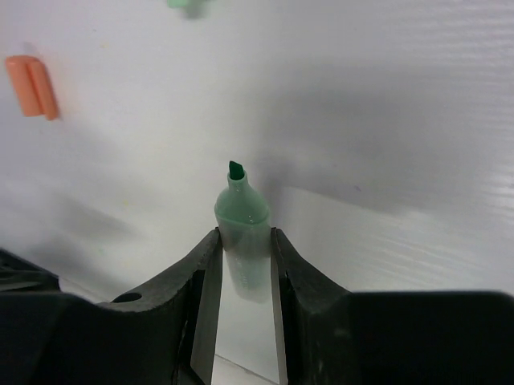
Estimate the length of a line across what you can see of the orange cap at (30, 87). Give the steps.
True size: about 2.3 cm
Endpoints: (16, 93), (49, 81)
Size in pixels = sqrt((49 - 16)^2 + (93 - 81)^2) = 35 px
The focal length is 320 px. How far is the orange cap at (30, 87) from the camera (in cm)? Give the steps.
Distance from the camera = focal length * true size / size in pixels = 320 * 2.3 / 35 = 21.0 cm
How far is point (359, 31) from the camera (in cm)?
12.6
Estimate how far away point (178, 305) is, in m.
0.068
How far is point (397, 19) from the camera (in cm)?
11.8
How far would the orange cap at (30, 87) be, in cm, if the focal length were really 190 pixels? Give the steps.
Distance from the camera = focal length * true size / size in pixels = 190 * 2.3 / 35 = 12.5 cm
